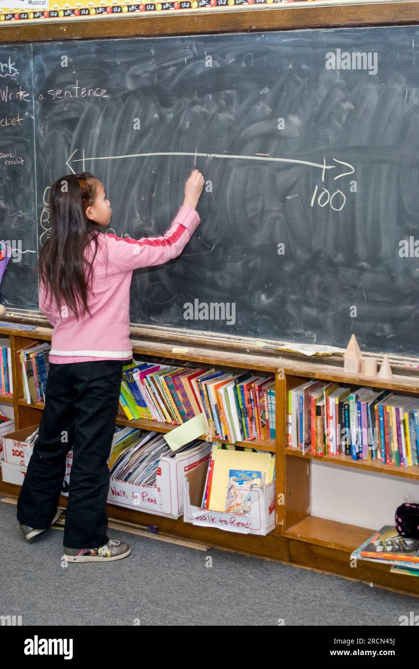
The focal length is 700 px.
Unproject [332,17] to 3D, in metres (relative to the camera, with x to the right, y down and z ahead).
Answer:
(0.45, -1.15, 2.55)

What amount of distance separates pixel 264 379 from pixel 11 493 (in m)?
1.56

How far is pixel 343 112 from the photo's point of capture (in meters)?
2.59

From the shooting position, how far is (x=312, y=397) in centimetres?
270

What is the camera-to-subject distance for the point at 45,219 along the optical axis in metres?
3.49

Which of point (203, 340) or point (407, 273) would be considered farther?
point (203, 340)

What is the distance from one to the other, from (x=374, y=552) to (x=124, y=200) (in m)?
1.83

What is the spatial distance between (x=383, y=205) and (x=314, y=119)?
43 cm

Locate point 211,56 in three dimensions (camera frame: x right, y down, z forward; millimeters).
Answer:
(7, -1128, 2842)

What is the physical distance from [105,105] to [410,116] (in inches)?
54.9

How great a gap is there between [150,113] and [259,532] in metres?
1.81

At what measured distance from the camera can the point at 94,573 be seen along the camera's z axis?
284cm

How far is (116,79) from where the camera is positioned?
3115mm

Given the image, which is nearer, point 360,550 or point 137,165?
point 360,550

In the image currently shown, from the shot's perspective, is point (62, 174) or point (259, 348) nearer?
point (259, 348)

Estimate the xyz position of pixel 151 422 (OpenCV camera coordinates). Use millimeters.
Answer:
(-260, 396, 3139)

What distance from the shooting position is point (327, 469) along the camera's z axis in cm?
292

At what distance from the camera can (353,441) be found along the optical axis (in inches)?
103

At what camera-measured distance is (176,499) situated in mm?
2953

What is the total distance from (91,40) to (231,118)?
0.85 metres

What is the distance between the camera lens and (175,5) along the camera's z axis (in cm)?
291
